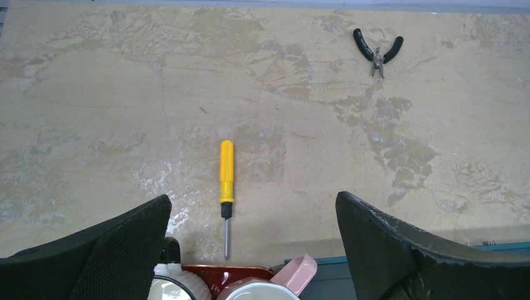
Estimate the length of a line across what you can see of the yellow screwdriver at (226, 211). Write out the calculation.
Real size ≈ 14.7 cm
Edges: (226, 140), (226, 259)
Size in the image = 259 - 140 = 119 px
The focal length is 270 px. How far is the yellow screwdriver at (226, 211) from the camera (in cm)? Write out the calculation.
Distance from the camera = focal length · real size / size in the image = 270 · 14.7 / 119 = 33.4 cm
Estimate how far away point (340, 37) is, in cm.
44.2
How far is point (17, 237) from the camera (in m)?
0.304
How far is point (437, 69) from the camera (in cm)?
44.4
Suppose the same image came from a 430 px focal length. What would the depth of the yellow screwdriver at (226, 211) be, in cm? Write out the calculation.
Distance from the camera = focal length · real size / size in the image = 430 · 14.7 / 119 = 53.1 cm
